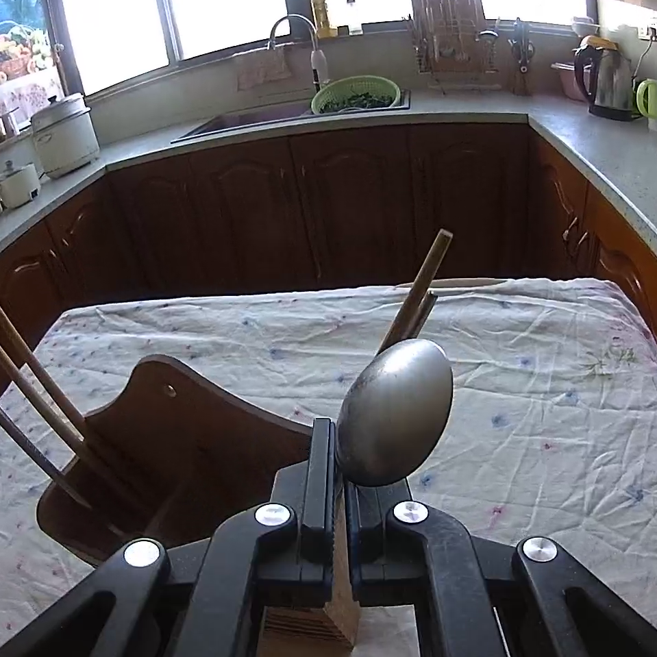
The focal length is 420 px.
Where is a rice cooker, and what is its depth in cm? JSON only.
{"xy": [63, 134], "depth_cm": 130.1}
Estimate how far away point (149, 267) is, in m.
1.579
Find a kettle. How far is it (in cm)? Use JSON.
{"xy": [611, 94], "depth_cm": 92.6}
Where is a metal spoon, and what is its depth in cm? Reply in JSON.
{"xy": [394, 412], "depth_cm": 8.5}
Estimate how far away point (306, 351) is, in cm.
42.9
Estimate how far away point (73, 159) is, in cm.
137.8
